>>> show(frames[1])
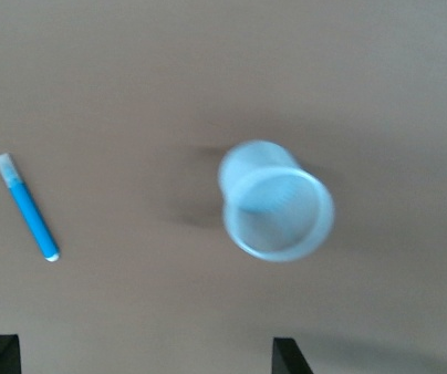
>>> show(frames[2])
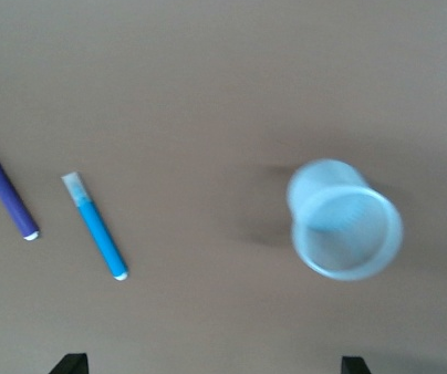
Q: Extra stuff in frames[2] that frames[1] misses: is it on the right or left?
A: left
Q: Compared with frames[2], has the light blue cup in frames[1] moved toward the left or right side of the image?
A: left
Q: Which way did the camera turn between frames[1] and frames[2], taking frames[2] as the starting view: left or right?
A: right
